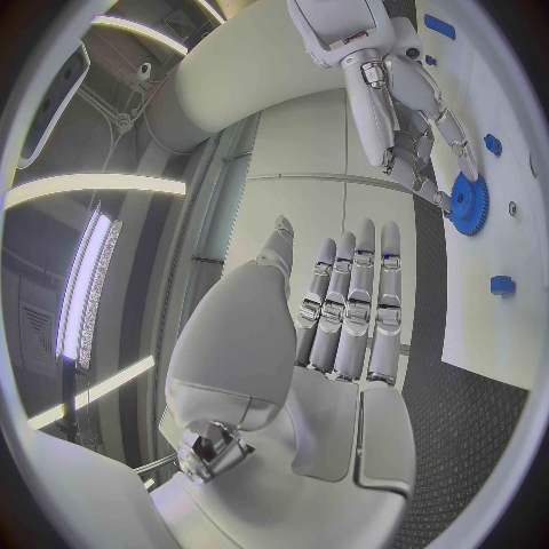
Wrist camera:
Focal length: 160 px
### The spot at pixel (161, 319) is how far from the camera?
Estimated at 123 centimetres.

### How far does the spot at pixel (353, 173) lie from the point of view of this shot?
It's about 70 centimetres away.

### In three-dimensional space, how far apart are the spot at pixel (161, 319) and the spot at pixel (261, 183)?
About 131 centimetres, straight-line.

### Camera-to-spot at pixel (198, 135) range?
About 123 centimetres from the camera.

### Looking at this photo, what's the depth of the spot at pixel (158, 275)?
Depth: 125 centimetres.

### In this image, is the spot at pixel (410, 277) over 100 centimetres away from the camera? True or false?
False

